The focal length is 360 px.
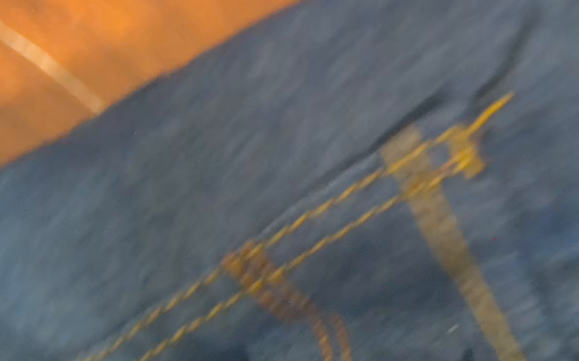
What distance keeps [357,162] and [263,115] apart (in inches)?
0.95

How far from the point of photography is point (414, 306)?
91mm

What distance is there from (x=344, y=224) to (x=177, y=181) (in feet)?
0.132

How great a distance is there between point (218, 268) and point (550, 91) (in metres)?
0.087

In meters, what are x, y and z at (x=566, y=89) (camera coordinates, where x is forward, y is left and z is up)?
(0.068, -0.060, 0.019)

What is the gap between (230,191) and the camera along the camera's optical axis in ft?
0.291

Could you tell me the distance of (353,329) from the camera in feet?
0.311

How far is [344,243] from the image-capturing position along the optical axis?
0.089 m

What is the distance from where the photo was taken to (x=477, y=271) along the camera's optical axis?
0.085m

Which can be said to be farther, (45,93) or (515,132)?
(45,93)

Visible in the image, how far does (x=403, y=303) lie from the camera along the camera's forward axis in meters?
0.092

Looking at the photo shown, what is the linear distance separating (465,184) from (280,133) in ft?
0.149

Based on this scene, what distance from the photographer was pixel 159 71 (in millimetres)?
99

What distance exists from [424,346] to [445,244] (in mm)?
28

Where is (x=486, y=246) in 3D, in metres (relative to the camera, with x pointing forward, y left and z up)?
(0.083, -0.049, -0.016)

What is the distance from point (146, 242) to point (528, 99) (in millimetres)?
94

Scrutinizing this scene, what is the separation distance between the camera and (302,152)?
8.5 centimetres

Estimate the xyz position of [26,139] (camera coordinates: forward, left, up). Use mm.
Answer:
(110, 67, 10)

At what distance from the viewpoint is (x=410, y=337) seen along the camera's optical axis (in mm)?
92
